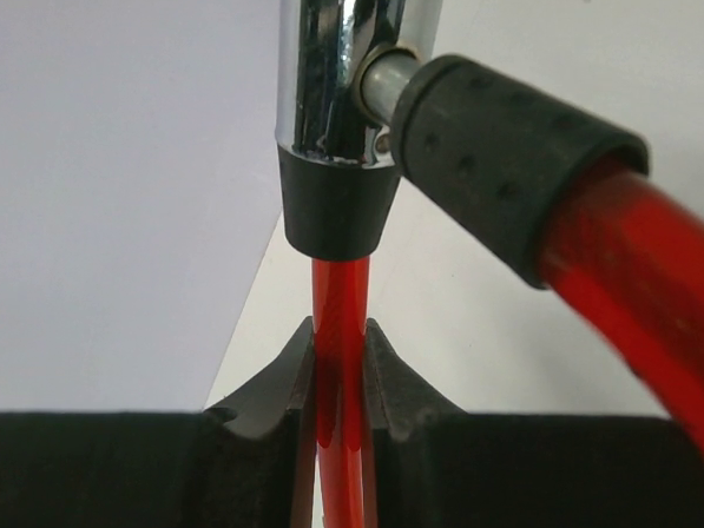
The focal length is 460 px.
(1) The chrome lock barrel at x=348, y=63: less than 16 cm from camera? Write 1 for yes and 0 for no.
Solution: 1
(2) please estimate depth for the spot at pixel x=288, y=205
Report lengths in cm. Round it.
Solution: 9 cm
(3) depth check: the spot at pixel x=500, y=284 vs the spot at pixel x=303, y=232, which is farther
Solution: The spot at pixel x=500, y=284
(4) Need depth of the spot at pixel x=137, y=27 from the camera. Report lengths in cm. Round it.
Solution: 38 cm
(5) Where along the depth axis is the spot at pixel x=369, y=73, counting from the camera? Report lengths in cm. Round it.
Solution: 7 cm
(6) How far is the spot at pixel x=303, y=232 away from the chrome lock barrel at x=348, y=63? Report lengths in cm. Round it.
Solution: 3 cm
